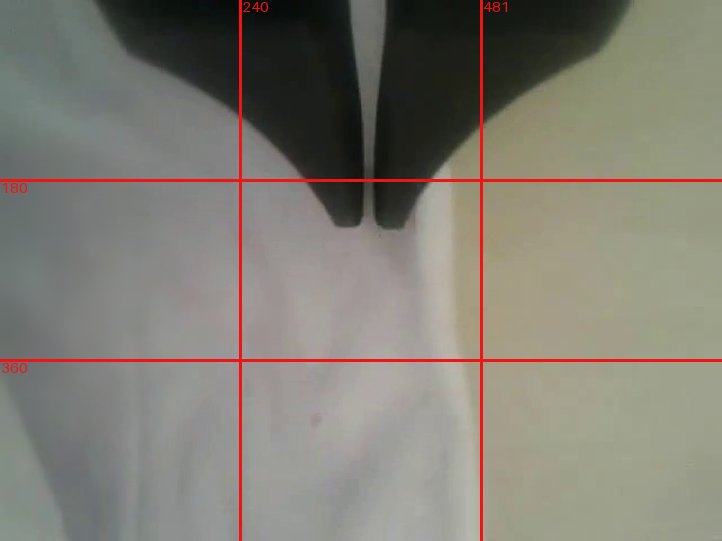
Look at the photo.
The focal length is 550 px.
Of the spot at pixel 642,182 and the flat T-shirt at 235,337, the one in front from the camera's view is the spot at pixel 642,182.
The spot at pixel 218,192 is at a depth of 165 millimetres.
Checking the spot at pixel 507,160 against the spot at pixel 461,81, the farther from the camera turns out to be the spot at pixel 507,160.
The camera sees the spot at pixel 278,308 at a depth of 163 millimetres.
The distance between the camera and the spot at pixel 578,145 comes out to 141 millimetres.
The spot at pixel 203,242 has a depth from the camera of 167 millimetres.
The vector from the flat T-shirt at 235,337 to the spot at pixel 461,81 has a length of 119 millimetres.
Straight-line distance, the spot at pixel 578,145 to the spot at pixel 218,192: 100 millimetres.
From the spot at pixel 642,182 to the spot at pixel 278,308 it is 102 millimetres.
